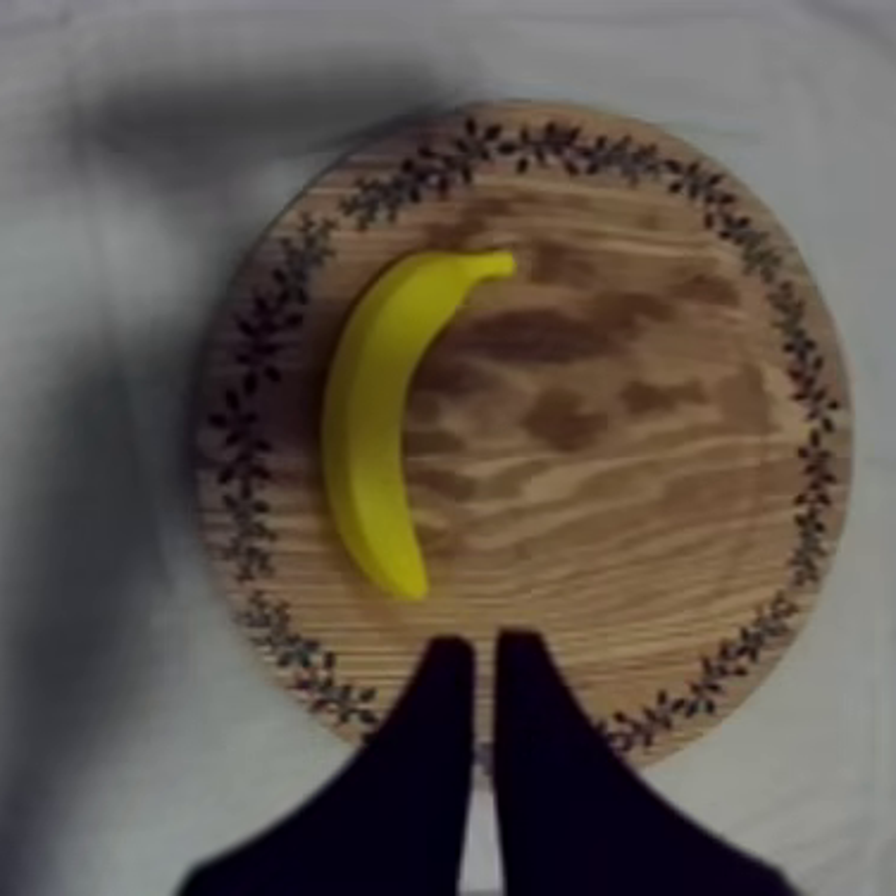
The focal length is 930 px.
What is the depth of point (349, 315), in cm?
36.2
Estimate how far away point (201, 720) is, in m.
0.362
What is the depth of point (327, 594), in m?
0.367
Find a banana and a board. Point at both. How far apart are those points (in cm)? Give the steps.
Banana: pixel (382, 422), depth ≈ 34.5 cm
Board: pixel (646, 477), depth ≈ 41.2 cm
Gap in the image plane ≈ 11.0 cm
Depth gap = 41.2 - 34.5 = 6.7 cm
Straight-line distance = sqrt(gap in the image plane^2 + depth gap^2) = sqrt(11.0^2 + 6.7^2) = 12.9 cm
